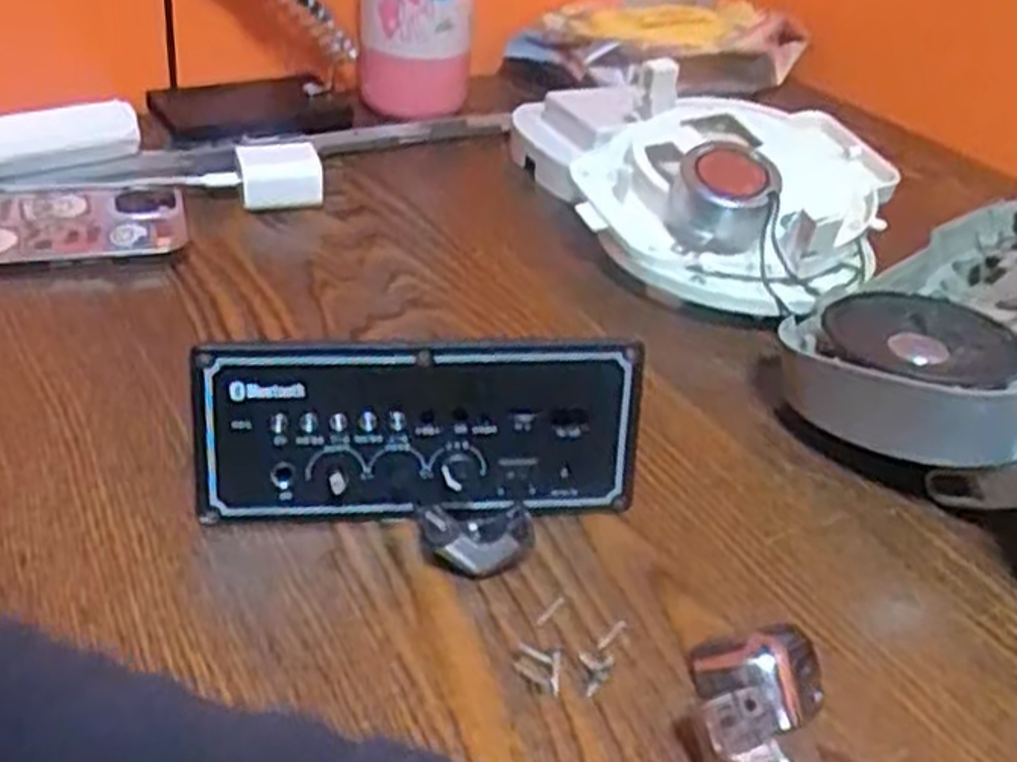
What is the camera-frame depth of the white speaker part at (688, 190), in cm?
52.9
